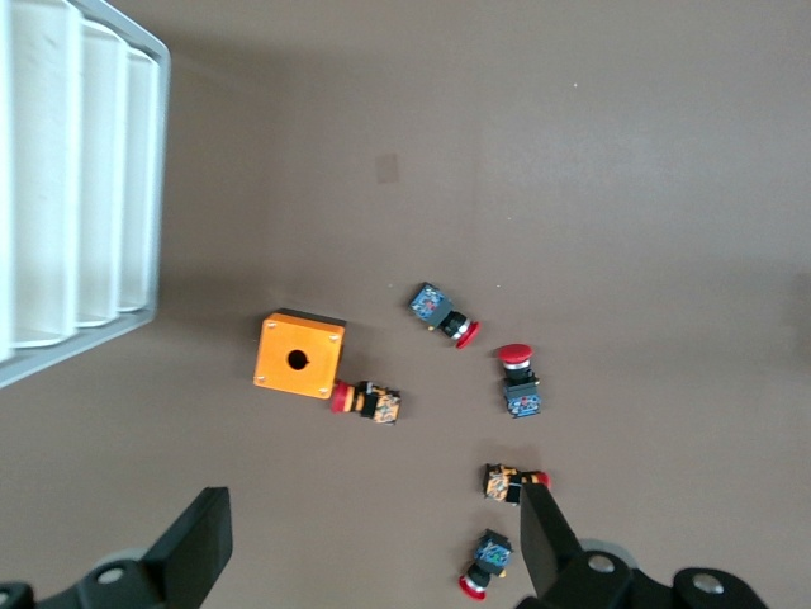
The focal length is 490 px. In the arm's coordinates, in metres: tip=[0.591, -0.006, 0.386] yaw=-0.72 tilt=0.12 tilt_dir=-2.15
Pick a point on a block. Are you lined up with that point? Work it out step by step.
Block: at (299, 343)
Spot straight below the gripper: (393, 292)
Error right in the picture ≈ -0.095 m
Error up in the picture ≈ -0.038 m
Picture right, in the arm's axes = (cos(yaw), sin(yaw)) = (cos(-0.72), sin(-0.72)) = (0.752, -0.659)
Picture up, in the arm's axes = (-sin(yaw), cos(yaw)) = (0.659, 0.752)
Move = error right · picture right + error up · picture up = -0.095 · (0.752, -0.659) + (-0.038) · (0.659, 0.752) = (-0.096, 0.034) m
Target = tip + move = (0.591, -0.006) + (-0.096, 0.034) = (0.495, 0.028) m
Length of the move = √((-0.096)² + 0.034²) = 0.102 m
Lined up (within 0.02 m)? 0.102 ≥ 0.02, so no
